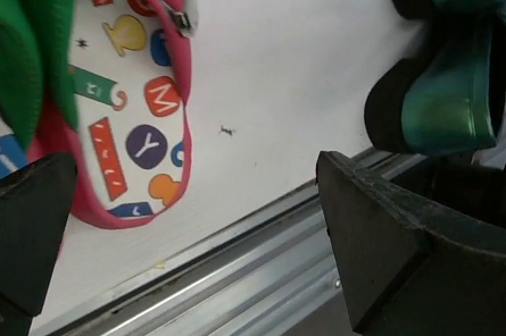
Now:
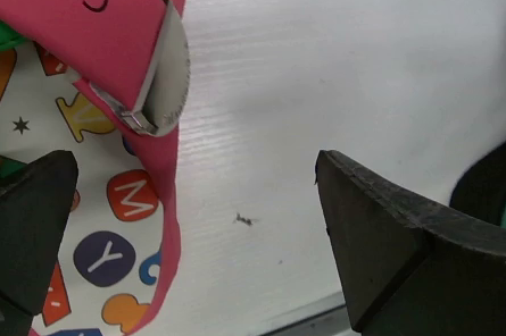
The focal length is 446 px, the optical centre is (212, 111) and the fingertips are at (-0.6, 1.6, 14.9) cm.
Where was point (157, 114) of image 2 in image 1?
[192, 22]
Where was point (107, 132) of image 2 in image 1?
[140, 48]
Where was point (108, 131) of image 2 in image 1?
[141, 47]
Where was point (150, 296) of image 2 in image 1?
[180, 176]
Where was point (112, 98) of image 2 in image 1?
[166, 4]
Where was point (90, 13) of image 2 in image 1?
out of view
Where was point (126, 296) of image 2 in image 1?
[164, 176]
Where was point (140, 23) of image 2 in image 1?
out of view
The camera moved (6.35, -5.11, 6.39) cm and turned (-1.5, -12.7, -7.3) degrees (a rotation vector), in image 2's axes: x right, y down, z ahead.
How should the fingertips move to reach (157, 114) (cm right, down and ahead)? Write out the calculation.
In image 1: (192, 22)
Lens distortion: small
With the camera's turn undone = (192, 22) rotated by (1.5, 12.7, 7.3) degrees = (304, 13)
Parallax in x = 304 - 157 = 147 px
Pixels from centre = 304 - 212 = 92 px
Depth = (focal length × move right - pixels from centre × move ahead) / parallax = (446 × 6.35 - 92 × 6.39) / 147 = (2832.1 - 587.88) / 147 = 2244.22 / 147 = 15.3 cm
Right of the camera = (x - centre x) × depth / focal length = (157 - 212) × 15.3 / 446 = -1.9 cm
Down from the camera = (y - centre y) × depth / focal length = (114 - 111) × 15.3 / 446 = 0.1 cm
From the fingertips = (right, down, depth) - fingertips = (-1.9, 0.1, 15.3) - (-0.6, 1.6, 14.9) = (-1.3, -1.5, 0.4) cm
Between the fingers? maybe
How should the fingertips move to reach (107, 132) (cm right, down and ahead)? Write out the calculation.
In image 1: (140, 48)
Lens distortion: small
With the camera's turn undone = (140, 48) rotated by (1.5, 12.7, 7.3) degrees = (248, 34)
Parallax in x = 248 - 107 = 141 px
Pixels from centre = 248 - 212 = 36 px
Depth = (focal length × move right - pixels from centre × move ahead) / parallax = (446 × 6.35 - 36 × 6.39) / 141 = (2832.1 - 230.04) / 141 = 2602.06 / 141 = 18.5 cm
Right of the camera = (x - centre x) × depth / focal length = (107 - 212) × 18.5 / 446 = -4.4 cm
Down from the camera = (y - centre y) × depth / focal length = (132 - 111) × 18.5 / 446 = 0.9 cm
From the fingertips = (right, down, depth) - fingertips = (-4.4, 0.9, 18.5) - (-0.6, 1.6, 14.9) = (-3.8, -0.7, 3.6) cm
Between the fingers? no
